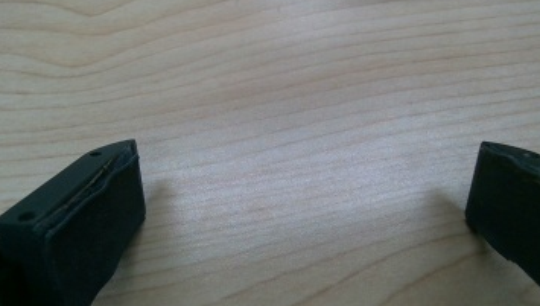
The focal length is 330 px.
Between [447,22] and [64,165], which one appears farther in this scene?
[447,22]

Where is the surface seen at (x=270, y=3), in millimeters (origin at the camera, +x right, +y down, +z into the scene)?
(0, -60, 131)

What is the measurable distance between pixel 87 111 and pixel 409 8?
0.128m

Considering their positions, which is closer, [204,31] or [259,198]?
[259,198]

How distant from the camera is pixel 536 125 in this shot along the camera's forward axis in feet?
0.365

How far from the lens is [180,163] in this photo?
10.5 cm

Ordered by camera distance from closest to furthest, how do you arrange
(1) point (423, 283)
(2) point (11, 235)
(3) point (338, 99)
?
(2) point (11, 235)
(1) point (423, 283)
(3) point (338, 99)

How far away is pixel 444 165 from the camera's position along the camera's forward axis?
10.6 cm

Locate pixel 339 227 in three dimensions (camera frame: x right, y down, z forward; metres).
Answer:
(0.021, 0.022, 0.098)

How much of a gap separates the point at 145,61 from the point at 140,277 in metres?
0.074

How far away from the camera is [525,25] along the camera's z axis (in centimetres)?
12.8

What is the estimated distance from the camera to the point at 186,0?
13.1 centimetres

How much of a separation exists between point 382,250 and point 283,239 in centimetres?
2.9

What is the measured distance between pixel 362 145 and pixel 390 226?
0.088ft

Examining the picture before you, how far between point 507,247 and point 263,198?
63 millimetres

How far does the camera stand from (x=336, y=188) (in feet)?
0.337

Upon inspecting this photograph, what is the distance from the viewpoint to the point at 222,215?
99 mm

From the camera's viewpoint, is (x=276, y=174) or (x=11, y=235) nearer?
(x=11, y=235)

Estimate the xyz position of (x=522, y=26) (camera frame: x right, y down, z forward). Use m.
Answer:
(0.099, -0.050, 0.127)

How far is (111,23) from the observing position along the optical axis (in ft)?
0.416

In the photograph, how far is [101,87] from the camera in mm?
116

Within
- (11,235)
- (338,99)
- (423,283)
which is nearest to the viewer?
(11,235)

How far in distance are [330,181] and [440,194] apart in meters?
0.034
